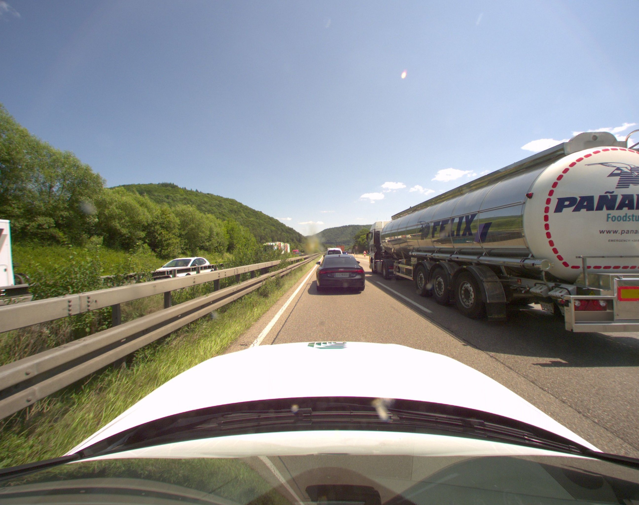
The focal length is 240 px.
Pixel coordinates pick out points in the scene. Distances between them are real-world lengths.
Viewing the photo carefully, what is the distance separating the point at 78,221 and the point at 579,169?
35984 mm

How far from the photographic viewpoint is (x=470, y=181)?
21.2 feet

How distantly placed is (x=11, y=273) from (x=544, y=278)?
15538 mm

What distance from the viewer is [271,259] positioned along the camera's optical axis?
1117cm

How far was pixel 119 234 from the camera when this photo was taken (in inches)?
1270

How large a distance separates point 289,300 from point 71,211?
28881 millimetres

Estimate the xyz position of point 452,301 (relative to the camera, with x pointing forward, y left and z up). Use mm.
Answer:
(6048, -3267, -1250)

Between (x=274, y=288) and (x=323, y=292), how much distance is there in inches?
69.7

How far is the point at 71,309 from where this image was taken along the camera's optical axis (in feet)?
7.40

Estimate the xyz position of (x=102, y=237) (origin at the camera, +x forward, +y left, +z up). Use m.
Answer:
(26.65, 24.74, 1.54)

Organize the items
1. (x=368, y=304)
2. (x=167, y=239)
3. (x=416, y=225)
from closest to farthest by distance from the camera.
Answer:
(x=368, y=304) < (x=416, y=225) < (x=167, y=239)

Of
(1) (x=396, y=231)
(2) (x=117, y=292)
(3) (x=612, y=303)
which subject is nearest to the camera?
(2) (x=117, y=292)

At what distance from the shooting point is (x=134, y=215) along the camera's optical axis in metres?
31.7

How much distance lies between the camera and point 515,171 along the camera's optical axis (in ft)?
16.3

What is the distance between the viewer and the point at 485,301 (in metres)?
4.79

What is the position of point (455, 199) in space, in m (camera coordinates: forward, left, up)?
(6.60, -3.64, 1.40)

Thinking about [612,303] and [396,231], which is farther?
[396,231]

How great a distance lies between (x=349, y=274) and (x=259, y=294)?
3.07m

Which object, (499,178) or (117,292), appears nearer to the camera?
(117,292)

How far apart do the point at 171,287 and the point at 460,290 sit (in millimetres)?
5958

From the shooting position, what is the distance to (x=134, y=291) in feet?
9.81

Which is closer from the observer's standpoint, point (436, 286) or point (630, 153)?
point (630, 153)

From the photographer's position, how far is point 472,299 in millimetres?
5274
